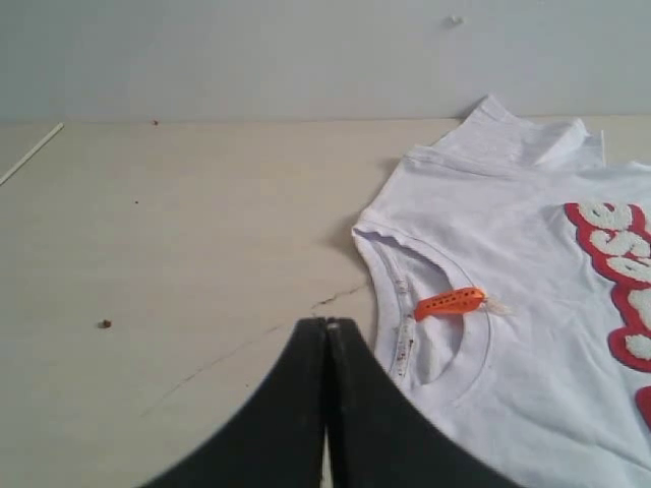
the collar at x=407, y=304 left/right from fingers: right: 6.1 centimeters
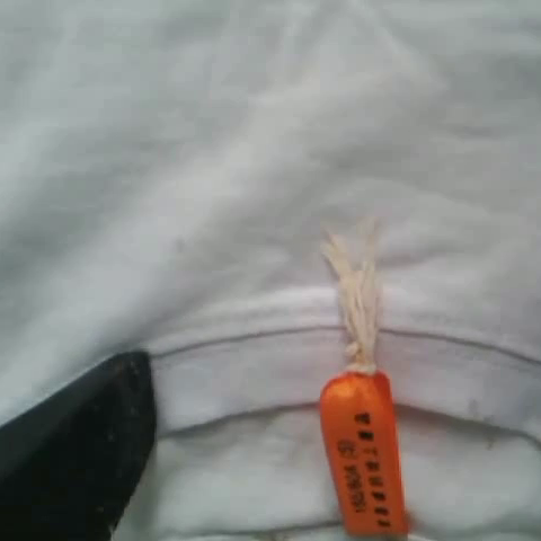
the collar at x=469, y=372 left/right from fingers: right: 2.4 centimeters
